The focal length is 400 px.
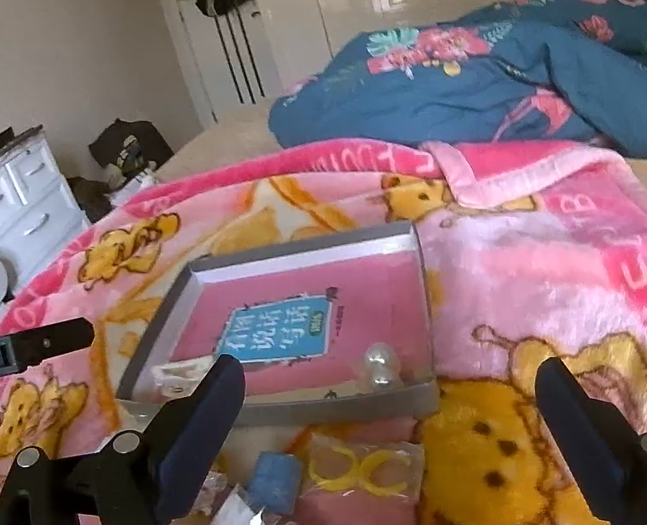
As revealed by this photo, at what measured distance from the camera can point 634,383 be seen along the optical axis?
21.3 centimetres

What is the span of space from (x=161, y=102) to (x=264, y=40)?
98.9cm

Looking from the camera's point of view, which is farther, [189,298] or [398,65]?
[398,65]

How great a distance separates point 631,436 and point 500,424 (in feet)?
0.689

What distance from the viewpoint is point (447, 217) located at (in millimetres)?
458

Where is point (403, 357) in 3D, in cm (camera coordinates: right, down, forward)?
(6.8, 8.2, 32.7)

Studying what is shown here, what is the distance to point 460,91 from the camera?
1.824ft

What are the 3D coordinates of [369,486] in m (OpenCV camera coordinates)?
(0.025, 0.150, 0.233)

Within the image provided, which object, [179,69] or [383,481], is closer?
[383,481]

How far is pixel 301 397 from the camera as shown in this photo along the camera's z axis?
32.7 cm

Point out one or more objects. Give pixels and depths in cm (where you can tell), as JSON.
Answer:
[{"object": "white dresser", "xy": [16, 206]}, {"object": "blue box", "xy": [274, 477], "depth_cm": 24.3}, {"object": "blue floral duvet", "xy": [488, 90], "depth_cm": 55.4}, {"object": "tray", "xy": [330, 406], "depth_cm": 28.1}]

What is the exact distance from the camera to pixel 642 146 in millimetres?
443

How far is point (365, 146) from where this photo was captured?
594 millimetres

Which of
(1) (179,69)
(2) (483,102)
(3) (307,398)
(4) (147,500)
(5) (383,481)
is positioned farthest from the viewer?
(1) (179,69)

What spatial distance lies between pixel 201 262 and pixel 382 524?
0.395m

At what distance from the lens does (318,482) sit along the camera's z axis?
24.5 cm

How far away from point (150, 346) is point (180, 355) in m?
0.036

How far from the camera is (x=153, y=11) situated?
8.598 ft
